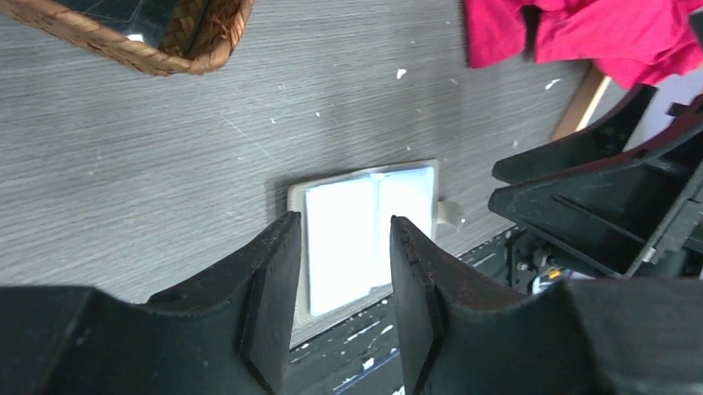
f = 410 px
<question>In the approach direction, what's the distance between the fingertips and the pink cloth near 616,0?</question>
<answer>10.7 in</answer>
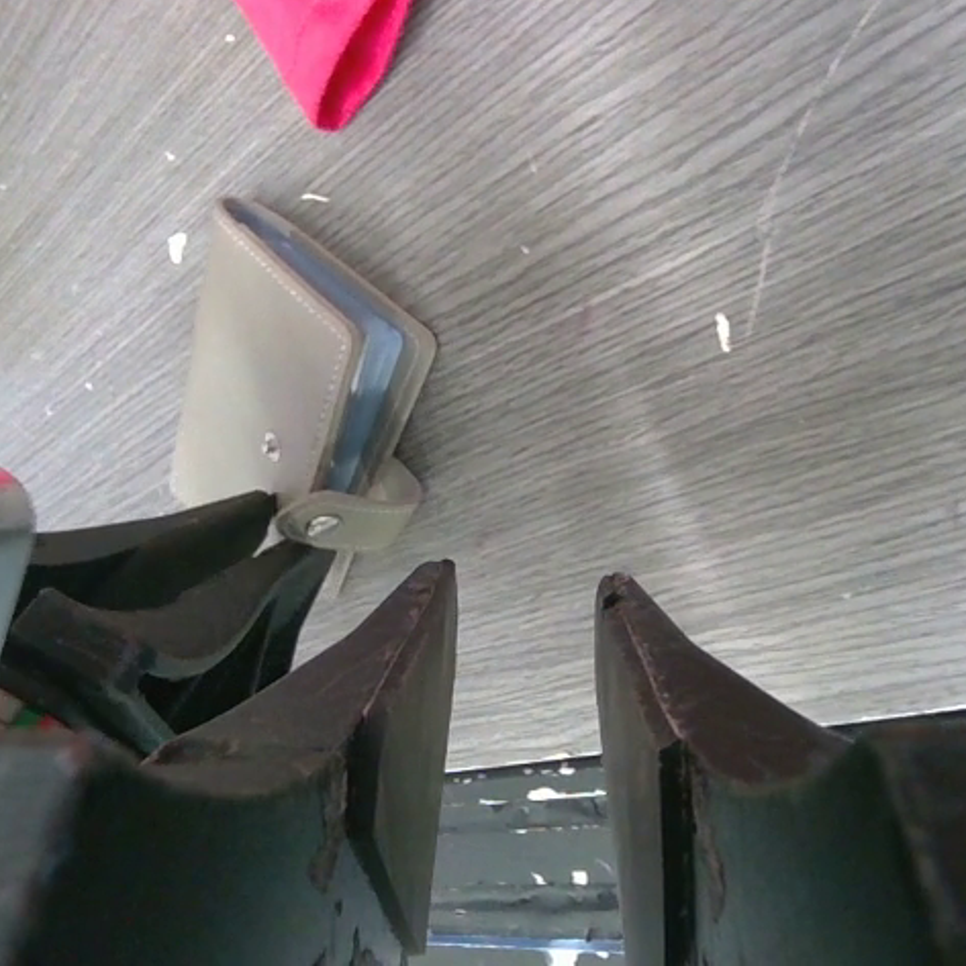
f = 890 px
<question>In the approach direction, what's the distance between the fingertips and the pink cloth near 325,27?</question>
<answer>5.0 in</answer>
